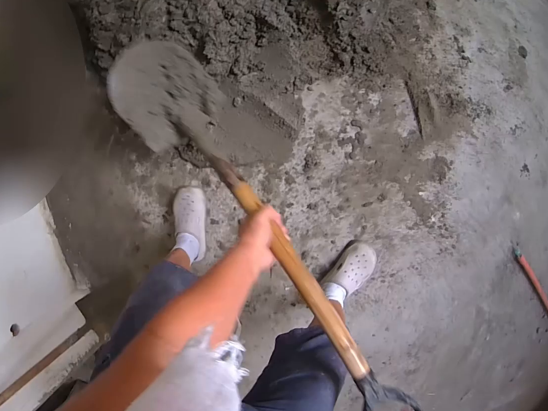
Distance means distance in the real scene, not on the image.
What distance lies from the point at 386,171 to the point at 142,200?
83.6 cm

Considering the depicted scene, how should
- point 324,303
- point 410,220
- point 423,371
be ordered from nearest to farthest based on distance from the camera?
1. point 324,303
2. point 410,220
3. point 423,371

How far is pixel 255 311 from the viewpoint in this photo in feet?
3.582

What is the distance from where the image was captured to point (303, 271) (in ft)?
1.667

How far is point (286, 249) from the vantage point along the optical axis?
517 millimetres

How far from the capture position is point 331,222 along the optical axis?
0.928 metres

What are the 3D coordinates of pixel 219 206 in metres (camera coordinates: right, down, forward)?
(-0.178, 0.003, 0.997)

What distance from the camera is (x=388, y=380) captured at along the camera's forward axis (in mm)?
1070

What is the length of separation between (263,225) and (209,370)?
353 mm

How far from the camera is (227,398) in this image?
0.474 ft

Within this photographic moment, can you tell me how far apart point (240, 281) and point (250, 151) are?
22.22 inches

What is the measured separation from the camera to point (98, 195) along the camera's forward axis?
1109 millimetres

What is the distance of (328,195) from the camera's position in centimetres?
90.8

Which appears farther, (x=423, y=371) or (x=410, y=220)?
(x=423, y=371)

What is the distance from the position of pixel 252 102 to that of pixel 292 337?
651mm

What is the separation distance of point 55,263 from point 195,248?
853 millimetres

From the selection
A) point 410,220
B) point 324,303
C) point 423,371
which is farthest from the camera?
point 423,371

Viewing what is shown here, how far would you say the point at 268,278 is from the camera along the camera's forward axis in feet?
3.442

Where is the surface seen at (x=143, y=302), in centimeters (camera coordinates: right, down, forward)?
(-25.3, 18.8, 54.0)

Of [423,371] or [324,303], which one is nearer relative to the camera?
[324,303]

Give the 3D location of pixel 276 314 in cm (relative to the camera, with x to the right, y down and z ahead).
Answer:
(1.6, 39.4, 107.4)

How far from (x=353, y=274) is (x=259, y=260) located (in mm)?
514
